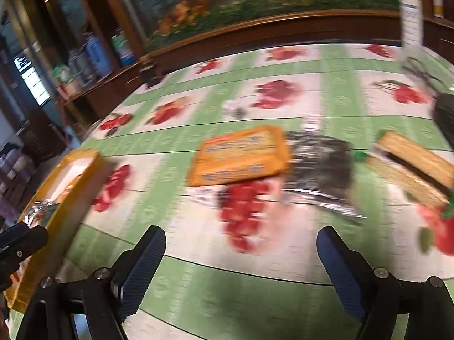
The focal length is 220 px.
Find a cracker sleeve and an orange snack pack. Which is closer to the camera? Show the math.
Cracker sleeve: at (412, 169), depth: about 14.4 cm
Orange snack pack: at (240, 155), depth: about 20.6 cm
Comparison: 14.4 < 20.6
Closer to the camera: cracker sleeve
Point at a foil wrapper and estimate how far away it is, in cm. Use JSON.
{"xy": [323, 166], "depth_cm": 17.2}
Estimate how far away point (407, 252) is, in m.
0.120
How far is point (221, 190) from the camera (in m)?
0.201
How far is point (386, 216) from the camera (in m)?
0.146
